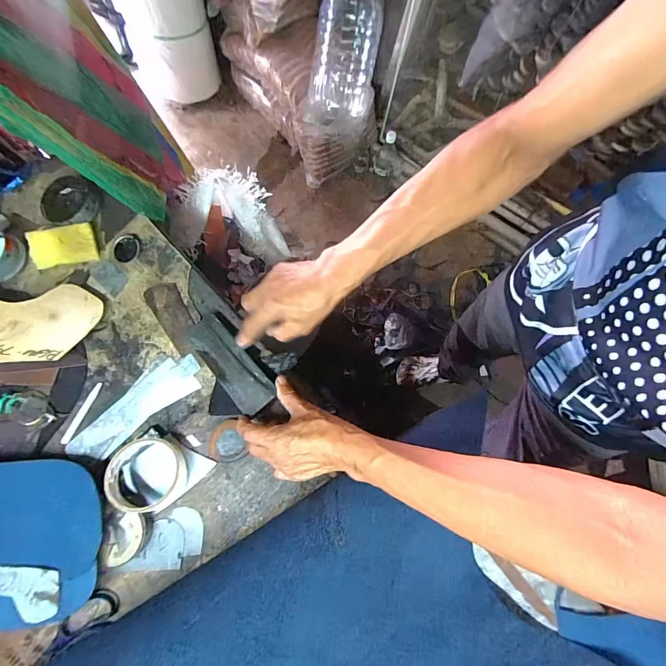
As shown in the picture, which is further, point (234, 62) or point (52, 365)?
point (234, 62)

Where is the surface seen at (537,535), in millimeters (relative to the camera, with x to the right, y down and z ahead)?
(141, 139, 252)

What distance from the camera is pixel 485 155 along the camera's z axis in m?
0.344

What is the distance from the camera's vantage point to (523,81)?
3.845 feet

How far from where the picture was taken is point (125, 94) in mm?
584

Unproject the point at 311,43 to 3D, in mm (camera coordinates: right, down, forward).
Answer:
(-77, -1027, 1297)

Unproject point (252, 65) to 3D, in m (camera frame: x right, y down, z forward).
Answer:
(-0.298, -0.994, 1.358)

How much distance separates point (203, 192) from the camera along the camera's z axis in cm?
66.4

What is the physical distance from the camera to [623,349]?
13.22 inches

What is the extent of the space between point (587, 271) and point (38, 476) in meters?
0.696

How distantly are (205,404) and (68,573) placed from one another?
0.248 m

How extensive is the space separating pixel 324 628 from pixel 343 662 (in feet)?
0.134

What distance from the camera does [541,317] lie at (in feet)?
1.747

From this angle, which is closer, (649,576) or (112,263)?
(649,576)

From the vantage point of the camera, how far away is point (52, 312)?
20.03 inches

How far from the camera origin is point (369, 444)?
36.4 cm

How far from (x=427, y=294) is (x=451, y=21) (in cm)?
87.5

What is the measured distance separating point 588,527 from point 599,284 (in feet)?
0.801

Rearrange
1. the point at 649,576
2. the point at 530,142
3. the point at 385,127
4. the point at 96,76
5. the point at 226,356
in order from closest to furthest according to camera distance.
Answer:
1. the point at 649,576
2. the point at 530,142
3. the point at 226,356
4. the point at 96,76
5. the point at 385,127

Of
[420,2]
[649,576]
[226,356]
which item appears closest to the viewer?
[649,576]

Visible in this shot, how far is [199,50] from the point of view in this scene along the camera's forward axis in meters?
1.382

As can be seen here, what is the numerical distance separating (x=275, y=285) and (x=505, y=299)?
1.315 ft

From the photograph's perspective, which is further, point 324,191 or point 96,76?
point 324,191
